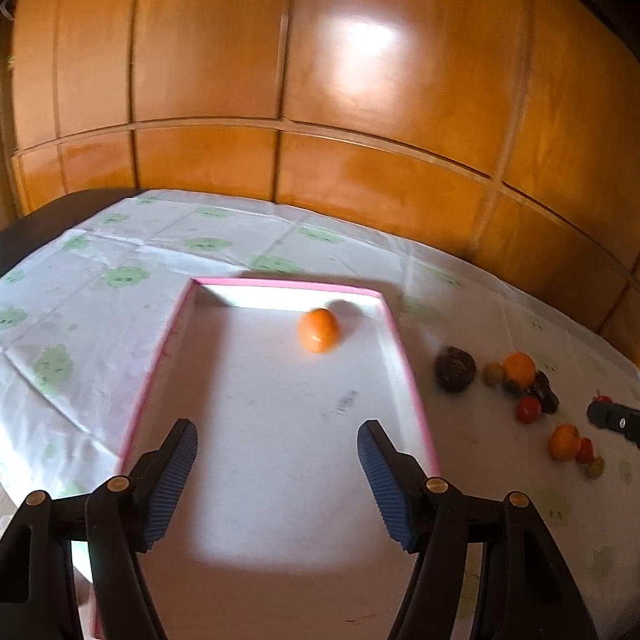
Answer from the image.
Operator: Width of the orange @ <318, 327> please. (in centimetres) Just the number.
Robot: 3
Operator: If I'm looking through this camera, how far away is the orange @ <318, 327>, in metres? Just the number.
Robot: 0.24
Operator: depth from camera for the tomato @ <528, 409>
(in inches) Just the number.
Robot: 8
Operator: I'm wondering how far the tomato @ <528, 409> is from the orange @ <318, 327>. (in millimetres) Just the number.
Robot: 226
